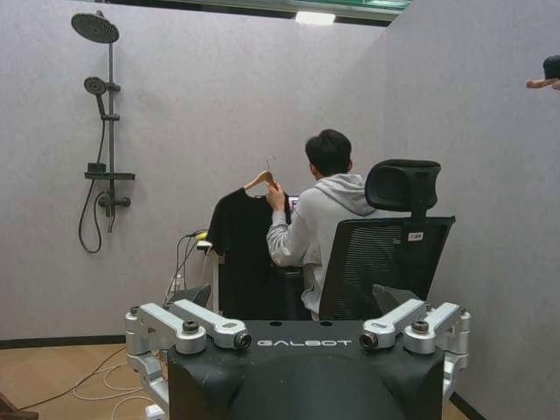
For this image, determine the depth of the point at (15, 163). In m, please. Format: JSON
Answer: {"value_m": 2.11}
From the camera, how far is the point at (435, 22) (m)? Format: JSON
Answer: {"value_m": 1.80}
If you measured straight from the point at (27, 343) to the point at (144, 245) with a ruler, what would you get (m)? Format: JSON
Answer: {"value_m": 0.97}
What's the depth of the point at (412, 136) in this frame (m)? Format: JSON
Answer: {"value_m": 2.03}
